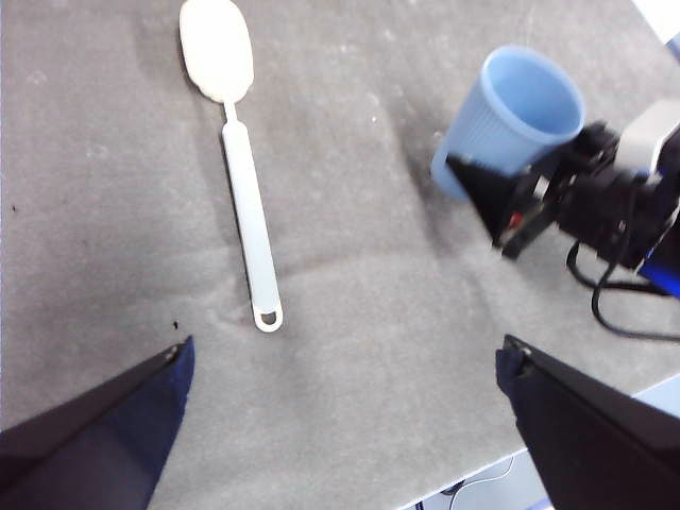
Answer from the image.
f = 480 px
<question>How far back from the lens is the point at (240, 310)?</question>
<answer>33.3cm.</answer>
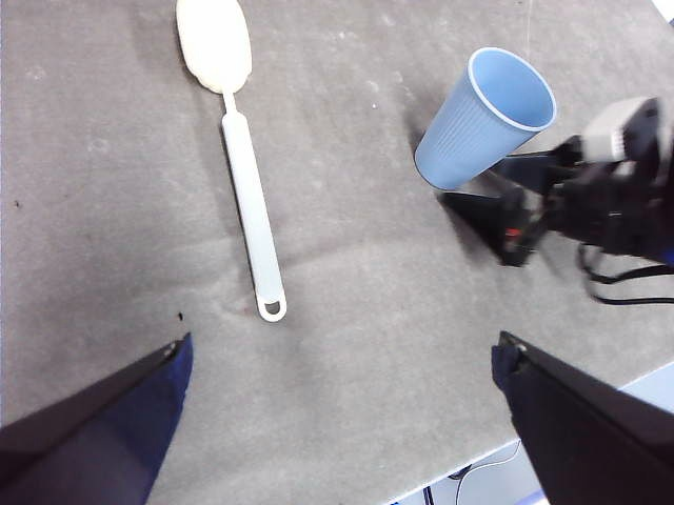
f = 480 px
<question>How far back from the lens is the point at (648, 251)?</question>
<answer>31.6cm.</answer>
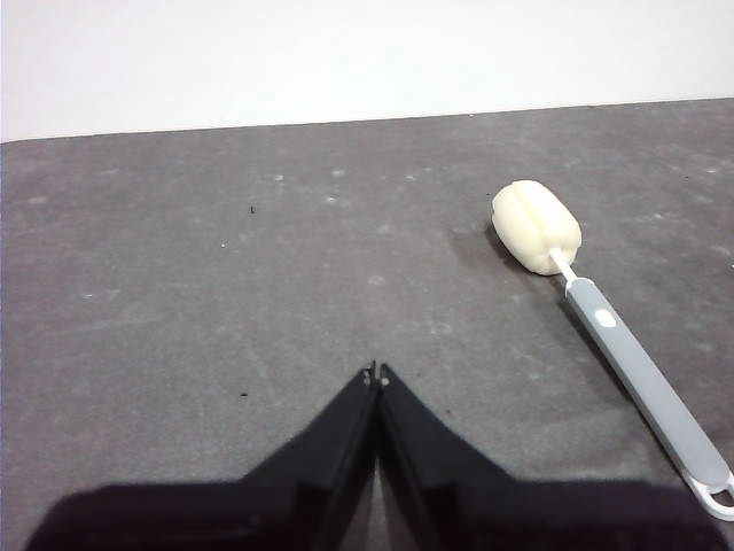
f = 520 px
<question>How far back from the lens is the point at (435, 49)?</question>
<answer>72.1cm.</answer>
